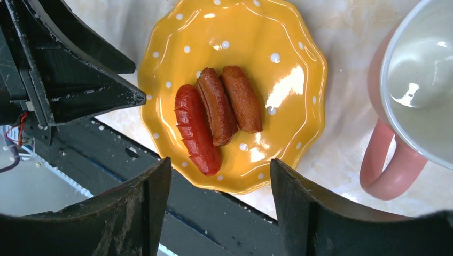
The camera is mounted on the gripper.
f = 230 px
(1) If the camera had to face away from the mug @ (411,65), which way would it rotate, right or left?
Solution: left
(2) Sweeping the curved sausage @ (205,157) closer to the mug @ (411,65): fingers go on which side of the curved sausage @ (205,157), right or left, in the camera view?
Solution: left
